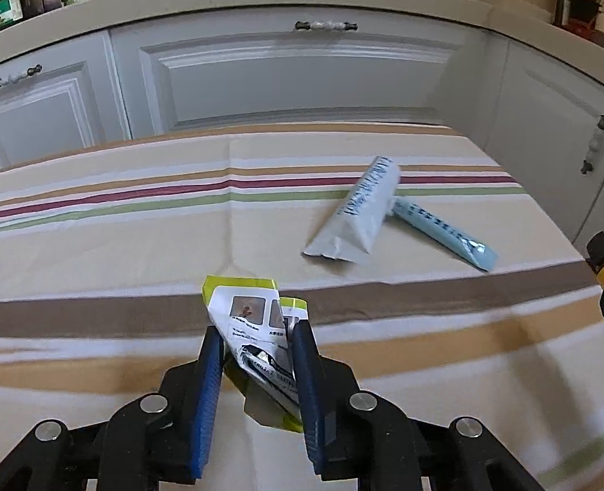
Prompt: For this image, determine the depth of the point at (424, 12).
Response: 56.9 cm

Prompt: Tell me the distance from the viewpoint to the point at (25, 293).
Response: 18.7 cm

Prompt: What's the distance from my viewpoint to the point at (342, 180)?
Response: 29.9 cm

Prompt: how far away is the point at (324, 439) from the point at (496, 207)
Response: 28.7 cm

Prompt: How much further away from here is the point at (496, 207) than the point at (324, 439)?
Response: 21.6 cm

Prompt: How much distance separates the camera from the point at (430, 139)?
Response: 37.7 cm

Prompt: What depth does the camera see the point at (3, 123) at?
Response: 48.3 cm

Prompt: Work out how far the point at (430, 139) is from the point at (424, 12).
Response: 40.9 cm

